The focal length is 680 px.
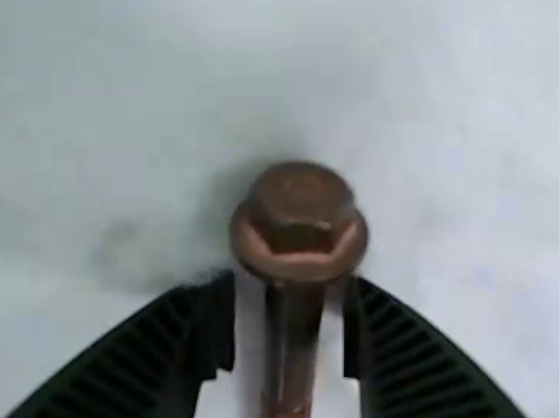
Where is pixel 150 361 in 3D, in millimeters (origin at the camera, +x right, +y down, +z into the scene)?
(-20, 23, 104)

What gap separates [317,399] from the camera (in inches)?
5.56

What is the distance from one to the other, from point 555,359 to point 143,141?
89mm

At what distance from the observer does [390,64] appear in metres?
0.098

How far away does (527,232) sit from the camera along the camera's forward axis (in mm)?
116

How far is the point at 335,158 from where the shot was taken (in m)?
0.107

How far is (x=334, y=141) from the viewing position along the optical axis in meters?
0.105

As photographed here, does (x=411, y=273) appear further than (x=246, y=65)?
Yes

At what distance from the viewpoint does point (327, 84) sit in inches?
3.93

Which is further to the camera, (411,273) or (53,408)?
(411,273)

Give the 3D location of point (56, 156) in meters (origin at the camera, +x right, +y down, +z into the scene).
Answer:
(-0.035, -0.008, 0.107)

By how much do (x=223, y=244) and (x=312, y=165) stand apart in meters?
0.022

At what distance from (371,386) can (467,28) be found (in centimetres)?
5.2

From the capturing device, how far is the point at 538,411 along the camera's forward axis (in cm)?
14.3

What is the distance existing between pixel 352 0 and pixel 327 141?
2.2cm

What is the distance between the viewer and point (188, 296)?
0.394 feet
